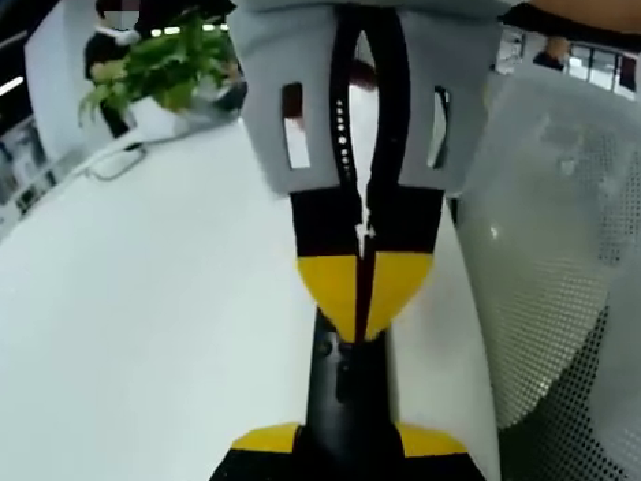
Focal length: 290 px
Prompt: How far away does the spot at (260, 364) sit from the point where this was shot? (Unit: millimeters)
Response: 162 mm from the camera.

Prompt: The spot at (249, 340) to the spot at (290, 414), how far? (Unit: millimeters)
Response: Approximately 57 mm.

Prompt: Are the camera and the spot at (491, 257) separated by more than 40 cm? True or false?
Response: false

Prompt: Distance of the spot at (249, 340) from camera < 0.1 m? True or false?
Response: false

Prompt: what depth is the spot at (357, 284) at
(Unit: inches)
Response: 4.8 in from the camera.

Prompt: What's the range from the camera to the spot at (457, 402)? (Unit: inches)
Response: 4.8 in or so.

